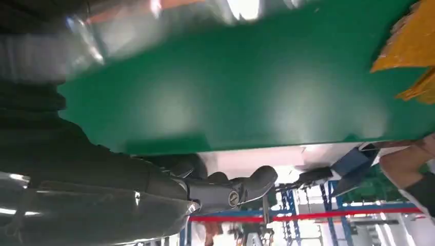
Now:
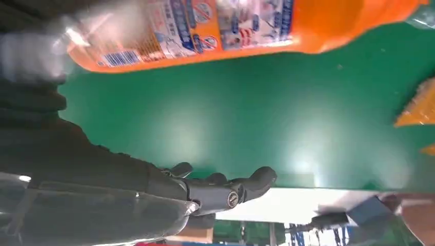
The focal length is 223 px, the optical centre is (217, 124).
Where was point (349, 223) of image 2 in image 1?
[333, 177]
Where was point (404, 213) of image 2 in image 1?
[382, 161]
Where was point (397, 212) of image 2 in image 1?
[375, 162]
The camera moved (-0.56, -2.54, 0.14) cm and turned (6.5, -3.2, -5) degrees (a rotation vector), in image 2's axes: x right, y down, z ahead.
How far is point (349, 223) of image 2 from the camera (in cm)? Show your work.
Same point in image 1: (333, 177)
Lens distortion: small
With the camera's turn undone = (333, 177) rotated by (-6.5, 3.2, 5) degrees = (347, 218)
Disparity in y = 218 − 223 = -5 px, too small to triangulate
Estimated depth ≈ 88.7 cm
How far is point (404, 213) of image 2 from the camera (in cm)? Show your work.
Same point in image 1: (382, 161)
Lens distortion: small
With the camera's turn undone = (382, 161) rotated by (-6.5, 3.2, 5) degrees = (402, 206)
Disparity in y = 206 − 213 = -7 px, too small to triangulate
Estimated depth ≈ 75.2 cm
